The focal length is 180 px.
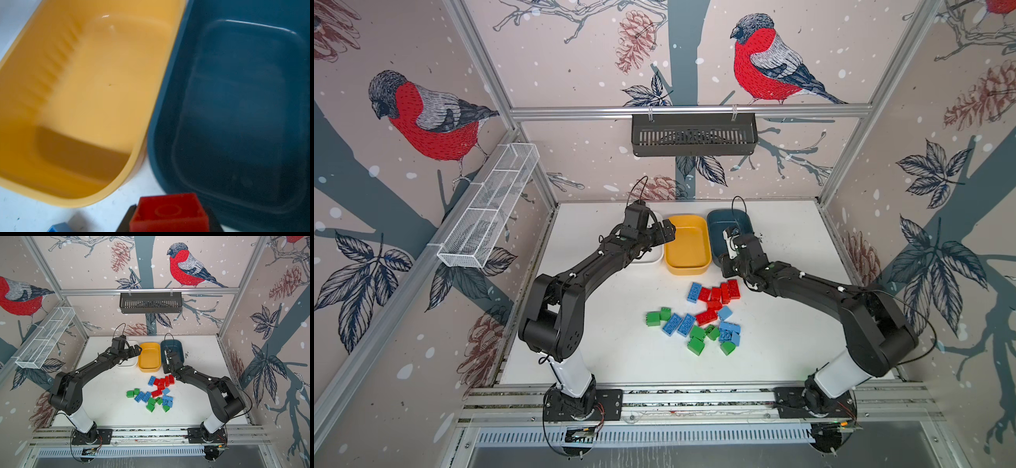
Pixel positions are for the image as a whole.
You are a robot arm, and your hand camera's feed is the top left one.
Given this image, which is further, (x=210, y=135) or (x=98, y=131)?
(x=98, y=131)

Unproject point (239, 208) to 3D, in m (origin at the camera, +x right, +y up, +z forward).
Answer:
(0.080, -0.081, 0.164)

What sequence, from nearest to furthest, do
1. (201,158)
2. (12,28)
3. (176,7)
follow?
(201,158) → (176,7) → (12,28)

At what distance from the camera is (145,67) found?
0.237m

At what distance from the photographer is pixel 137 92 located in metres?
0.226

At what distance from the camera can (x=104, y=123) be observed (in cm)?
22.0

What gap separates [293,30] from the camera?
0.701 feet

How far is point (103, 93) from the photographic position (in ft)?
0.766

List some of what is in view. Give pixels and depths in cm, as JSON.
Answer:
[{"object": "red brick", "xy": [168, 220], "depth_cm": 6.9}]

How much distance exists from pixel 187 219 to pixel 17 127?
0.721 feet

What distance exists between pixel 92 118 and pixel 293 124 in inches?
9.08

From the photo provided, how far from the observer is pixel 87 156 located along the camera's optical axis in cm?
20.9

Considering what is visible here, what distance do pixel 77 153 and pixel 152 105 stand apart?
118mm

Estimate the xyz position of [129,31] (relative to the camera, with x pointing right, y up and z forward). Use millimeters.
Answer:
(-36, 115, 262)

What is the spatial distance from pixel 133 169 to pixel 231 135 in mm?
115

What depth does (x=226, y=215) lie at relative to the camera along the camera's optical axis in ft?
0.391

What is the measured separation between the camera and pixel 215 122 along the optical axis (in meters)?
0.199
